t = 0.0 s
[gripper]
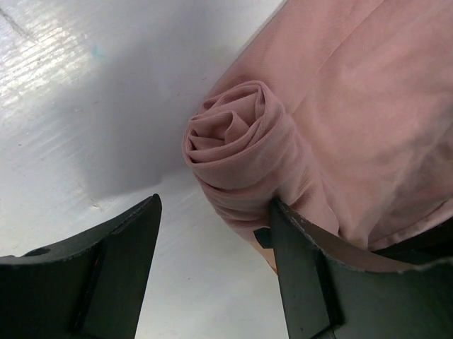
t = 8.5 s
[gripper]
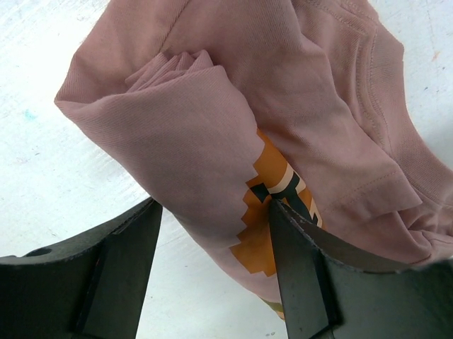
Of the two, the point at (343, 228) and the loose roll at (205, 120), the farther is the point at (343, 228).
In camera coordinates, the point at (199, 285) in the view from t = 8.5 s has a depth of 0.224 m.
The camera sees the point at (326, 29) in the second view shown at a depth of 0.143 m.
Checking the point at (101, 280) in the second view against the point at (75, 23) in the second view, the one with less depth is the point at (101, 280) in the second view.
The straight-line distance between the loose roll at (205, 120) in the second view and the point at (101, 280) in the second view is 0.077 m.
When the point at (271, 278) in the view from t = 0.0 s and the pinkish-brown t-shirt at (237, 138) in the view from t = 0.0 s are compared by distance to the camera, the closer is the pinkish-brown t-shirt at (237, 138) in the view from t = 0.0 s.
